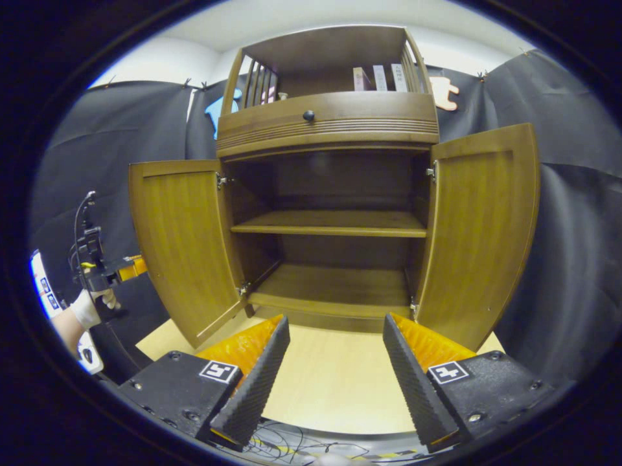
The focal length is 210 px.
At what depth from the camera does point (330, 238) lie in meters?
0.833

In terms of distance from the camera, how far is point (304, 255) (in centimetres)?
88.7

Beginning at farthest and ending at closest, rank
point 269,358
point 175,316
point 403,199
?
point 403,199, point 175,316, point 269,358

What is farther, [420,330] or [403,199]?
[403,199]

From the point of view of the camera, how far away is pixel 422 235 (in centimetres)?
42.2

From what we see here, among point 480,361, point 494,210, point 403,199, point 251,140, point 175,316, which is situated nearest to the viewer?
point 480,361

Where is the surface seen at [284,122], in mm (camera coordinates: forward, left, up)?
(430, 73, 303)

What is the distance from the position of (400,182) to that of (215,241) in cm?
65.2

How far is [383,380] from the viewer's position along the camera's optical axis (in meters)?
0.376

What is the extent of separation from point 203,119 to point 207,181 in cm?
72.4

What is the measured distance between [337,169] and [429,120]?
43.3 centimetres

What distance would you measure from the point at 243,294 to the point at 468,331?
1.997ft

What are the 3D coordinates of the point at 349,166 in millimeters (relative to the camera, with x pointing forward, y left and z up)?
(722, -138, 281)

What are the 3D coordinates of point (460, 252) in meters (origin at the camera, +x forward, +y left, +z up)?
(0.283, -0.252, -0.037)

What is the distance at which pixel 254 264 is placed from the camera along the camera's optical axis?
686 mm

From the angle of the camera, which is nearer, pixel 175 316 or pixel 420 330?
pixel 420 330

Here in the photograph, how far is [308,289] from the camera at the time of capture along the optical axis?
69.8 centimetres

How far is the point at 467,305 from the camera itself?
23.9cm

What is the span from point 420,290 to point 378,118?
488 mm

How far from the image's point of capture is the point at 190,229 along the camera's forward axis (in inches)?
16.98

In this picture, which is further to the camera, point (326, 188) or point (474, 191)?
point (326, 188)

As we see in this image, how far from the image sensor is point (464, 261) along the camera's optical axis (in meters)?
0.269

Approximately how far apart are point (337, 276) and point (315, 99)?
2.231 ft
